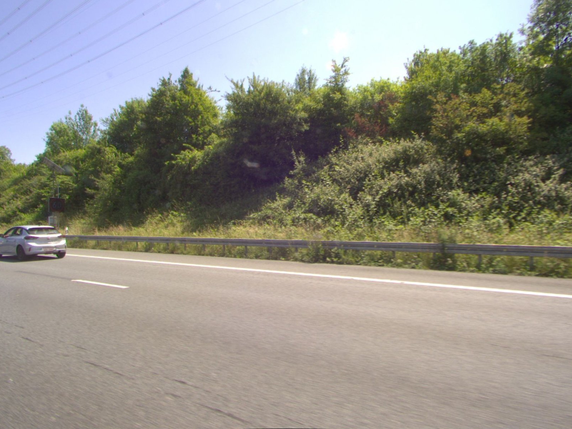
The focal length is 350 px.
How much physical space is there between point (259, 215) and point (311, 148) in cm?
844

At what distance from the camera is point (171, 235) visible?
1925 centimetres

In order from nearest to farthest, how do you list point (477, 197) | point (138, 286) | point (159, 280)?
point (138, 286) → point (159, 280) → point (477, 197)

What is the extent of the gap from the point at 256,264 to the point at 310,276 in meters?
3.57

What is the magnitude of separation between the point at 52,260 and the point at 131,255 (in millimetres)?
3075

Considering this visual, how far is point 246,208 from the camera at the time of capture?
22.4 m

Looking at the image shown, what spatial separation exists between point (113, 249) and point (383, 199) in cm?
1500

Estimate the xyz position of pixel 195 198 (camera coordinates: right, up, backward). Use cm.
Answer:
(-649, 107, -2508)

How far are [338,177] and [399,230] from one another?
19.8 ft

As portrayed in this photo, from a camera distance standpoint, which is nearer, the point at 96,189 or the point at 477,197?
the point at 477,197

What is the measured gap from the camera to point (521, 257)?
1063 centimetres

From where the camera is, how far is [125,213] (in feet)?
90.5

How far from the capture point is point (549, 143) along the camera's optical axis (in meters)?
16.0

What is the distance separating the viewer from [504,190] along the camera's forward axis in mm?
14646

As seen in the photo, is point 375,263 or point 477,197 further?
point 477,197

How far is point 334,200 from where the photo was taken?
17755 millimetres

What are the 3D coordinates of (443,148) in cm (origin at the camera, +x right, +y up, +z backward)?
(833, 334, -1868)

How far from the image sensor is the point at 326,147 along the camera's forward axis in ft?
81.7

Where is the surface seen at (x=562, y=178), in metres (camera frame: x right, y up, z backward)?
(11.02, 1.36, -14.06)

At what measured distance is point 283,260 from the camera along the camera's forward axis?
14.1 meters

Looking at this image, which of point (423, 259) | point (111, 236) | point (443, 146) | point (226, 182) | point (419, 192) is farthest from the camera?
point (226, 182)

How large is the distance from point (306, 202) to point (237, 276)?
9991mm

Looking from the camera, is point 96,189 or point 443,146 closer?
point 443,146
